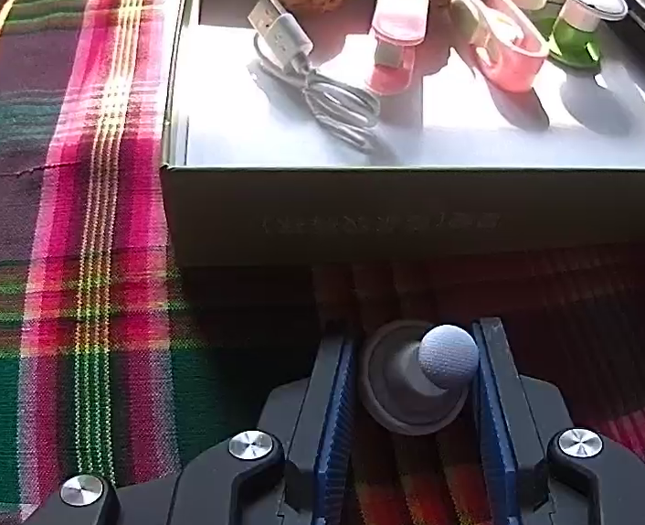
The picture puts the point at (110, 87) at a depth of 17.5 cm.
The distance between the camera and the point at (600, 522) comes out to 6.1 cm.
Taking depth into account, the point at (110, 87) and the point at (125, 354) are 9.5 cm apart.
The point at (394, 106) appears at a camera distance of 18.1 cm.
